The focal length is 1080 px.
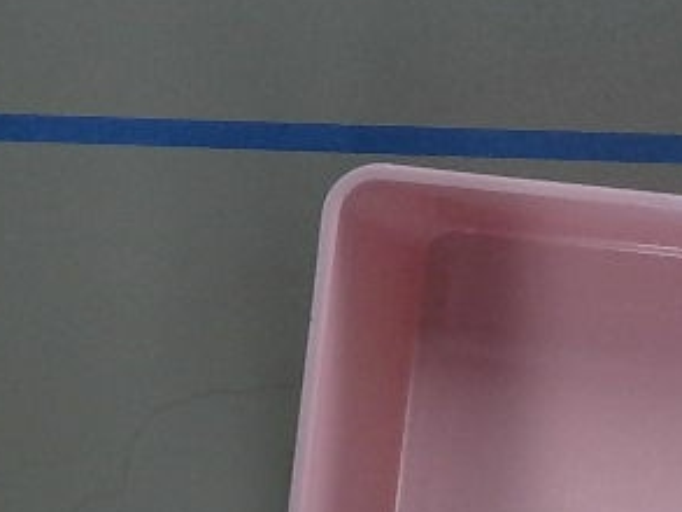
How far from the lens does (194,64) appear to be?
407 millimetres

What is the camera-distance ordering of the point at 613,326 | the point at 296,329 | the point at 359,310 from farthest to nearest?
the point at 296,329 > the point at 613,326 > the point at 359,310

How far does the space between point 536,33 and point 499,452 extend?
0.149 m

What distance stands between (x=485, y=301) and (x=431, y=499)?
0.240 feet

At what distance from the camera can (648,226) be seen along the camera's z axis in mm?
314

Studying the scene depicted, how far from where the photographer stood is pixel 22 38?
42.4 centimetres

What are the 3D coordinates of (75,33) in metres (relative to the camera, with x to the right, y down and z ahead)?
(-0.097, -0.082, 0.419)

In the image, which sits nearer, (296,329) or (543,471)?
(543,471)

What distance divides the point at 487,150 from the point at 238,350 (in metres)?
0.116

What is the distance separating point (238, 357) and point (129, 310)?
0.045 meters

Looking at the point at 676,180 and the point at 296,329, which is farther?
the point at 296,329

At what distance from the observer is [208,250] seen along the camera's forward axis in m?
0.405

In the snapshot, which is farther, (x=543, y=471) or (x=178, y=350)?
(x=178, y=350)

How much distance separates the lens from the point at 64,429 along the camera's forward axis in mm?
417

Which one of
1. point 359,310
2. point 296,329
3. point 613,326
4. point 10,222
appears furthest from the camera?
point 10,222

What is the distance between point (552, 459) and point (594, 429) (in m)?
0.018

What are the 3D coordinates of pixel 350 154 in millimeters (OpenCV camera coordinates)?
(4, -36, 393)

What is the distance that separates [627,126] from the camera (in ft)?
1.211

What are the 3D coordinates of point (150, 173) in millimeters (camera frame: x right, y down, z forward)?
(-69, -30, 410)

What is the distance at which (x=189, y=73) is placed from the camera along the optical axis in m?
0.408

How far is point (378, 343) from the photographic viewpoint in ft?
1.109

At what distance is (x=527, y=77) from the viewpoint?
0.378 meters
